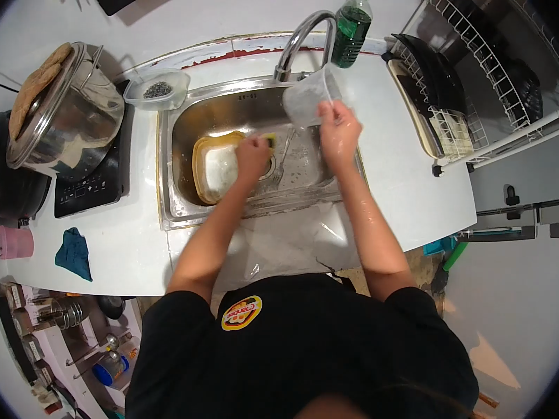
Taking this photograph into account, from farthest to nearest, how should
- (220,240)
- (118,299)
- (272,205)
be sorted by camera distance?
(118,299) → (272,205) → (220,240)

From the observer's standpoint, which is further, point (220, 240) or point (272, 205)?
point (272, 205)

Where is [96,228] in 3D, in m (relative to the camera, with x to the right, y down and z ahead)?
(-0.479, 0.054, 0.412)

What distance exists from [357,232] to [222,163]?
0.448 m

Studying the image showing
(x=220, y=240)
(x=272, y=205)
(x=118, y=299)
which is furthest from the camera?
(x=118, y=299)

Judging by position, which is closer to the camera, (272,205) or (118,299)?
(272,205)

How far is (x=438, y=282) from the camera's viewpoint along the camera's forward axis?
1.274 meters

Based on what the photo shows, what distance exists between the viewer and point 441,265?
131.8cm

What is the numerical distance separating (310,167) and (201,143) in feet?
1.086

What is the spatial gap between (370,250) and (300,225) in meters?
0.161

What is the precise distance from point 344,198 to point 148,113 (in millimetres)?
512

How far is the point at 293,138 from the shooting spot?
64.9cm

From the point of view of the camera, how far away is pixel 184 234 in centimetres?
42.7

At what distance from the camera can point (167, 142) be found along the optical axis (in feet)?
1.487

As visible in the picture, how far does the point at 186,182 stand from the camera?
521 millimetres

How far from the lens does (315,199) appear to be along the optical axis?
454mm

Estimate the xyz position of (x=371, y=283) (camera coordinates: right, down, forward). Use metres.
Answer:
(0.162, 0.128, 0.336)

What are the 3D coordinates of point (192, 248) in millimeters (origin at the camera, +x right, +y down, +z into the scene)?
(-143, 65, 330)

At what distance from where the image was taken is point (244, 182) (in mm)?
384

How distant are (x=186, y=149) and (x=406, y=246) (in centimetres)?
61.5

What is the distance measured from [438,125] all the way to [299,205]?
0.437 m

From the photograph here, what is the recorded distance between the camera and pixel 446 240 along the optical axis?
121.5 centimetres
